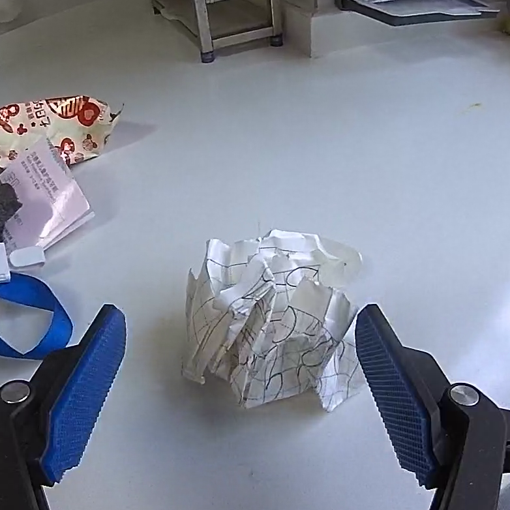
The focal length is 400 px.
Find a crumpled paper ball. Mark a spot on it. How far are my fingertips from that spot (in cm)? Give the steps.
Where the fingertips would meet: at (243, 329), depth ≈ 12.9 cm
Crumpled paper ball: at (271, 323), depth ≈ 11.8 cm
Forward = object depth − fingertip depth = 11.8 − 12.9 = -1.1 cm
Right of the fingertips ≈ 0.8 cm
Down from the fingertips ≈ -0.5 cm
Straight-line distance = √(forward² + right² + down²) = √((-1.1)² + 0.8² + (-0.5)²) = 1.4 cm
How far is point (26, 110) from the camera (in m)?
0.216
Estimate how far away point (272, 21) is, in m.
0.339
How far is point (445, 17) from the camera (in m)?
0.279
